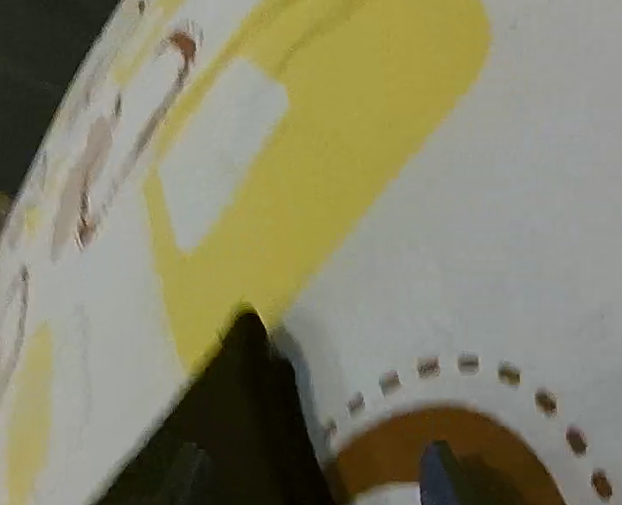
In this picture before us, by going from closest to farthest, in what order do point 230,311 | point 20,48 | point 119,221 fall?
point 230,311 < point 119,221 < point 20,48

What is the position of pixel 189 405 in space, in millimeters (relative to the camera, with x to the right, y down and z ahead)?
(-44, 55, 183)

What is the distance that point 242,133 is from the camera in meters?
0.252

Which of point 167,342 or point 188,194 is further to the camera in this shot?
point 188,194

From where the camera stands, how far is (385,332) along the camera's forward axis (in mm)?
136

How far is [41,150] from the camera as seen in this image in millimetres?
1346

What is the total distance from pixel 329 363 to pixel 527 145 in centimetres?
8.0

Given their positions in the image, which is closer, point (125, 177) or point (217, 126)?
point (217, 126)

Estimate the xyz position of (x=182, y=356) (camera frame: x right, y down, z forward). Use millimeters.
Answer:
(-55, 43, 218)

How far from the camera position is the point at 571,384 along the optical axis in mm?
93

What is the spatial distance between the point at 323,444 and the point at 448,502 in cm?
5.6

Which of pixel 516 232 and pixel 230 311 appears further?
pixel 230 311

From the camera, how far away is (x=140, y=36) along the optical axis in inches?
26.18

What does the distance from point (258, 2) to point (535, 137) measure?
257 mm

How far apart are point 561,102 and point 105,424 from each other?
26.4 centimetres

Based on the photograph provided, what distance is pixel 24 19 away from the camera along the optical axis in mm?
2398

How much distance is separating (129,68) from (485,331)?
625mm

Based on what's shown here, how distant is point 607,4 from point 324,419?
5.44 inches

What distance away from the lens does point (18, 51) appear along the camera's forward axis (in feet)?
8.166

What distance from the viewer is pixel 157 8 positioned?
2.192 feet

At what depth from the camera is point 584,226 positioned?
103 mm

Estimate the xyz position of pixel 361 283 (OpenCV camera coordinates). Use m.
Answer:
(0.014, 0.009, 0.150)

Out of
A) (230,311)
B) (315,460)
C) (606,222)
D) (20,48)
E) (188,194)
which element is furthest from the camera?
(20,48)
